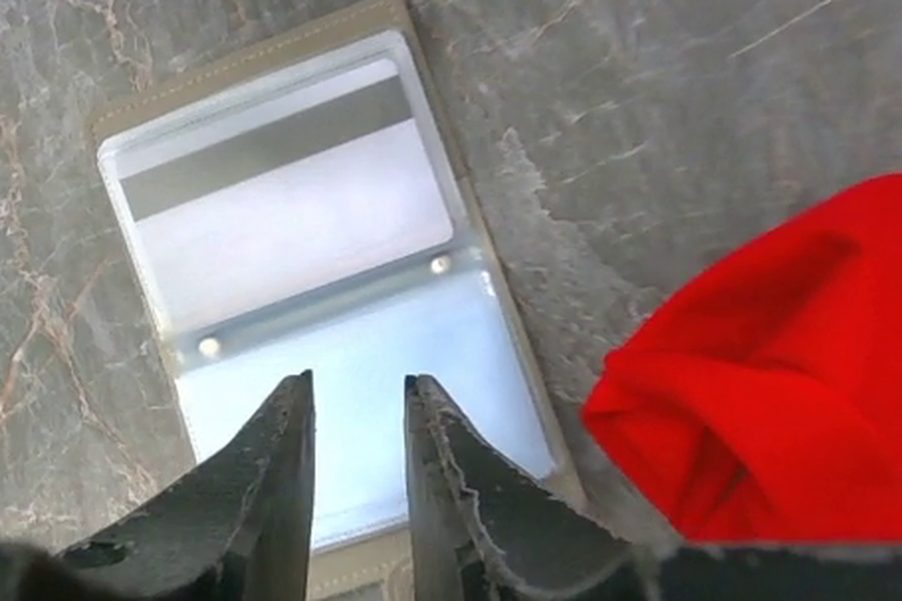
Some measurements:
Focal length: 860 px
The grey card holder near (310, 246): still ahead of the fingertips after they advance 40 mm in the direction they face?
yep
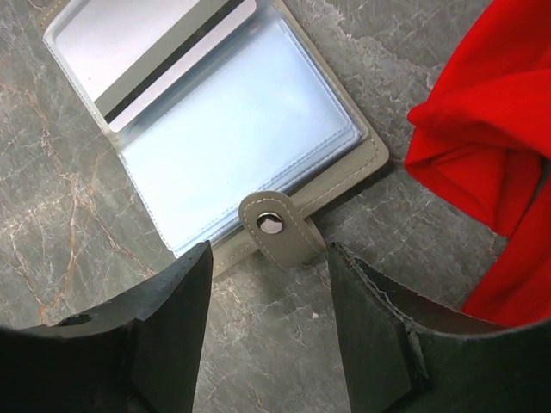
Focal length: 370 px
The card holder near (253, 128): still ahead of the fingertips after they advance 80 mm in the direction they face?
nope
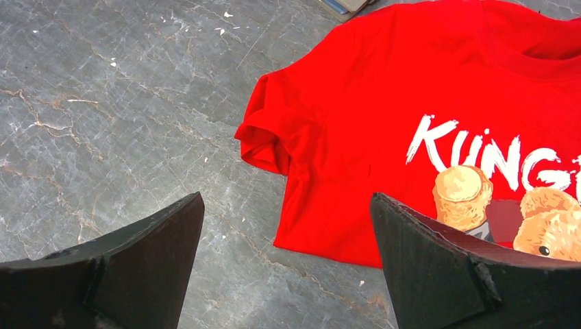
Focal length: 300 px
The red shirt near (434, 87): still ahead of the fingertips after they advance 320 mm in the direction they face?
nope
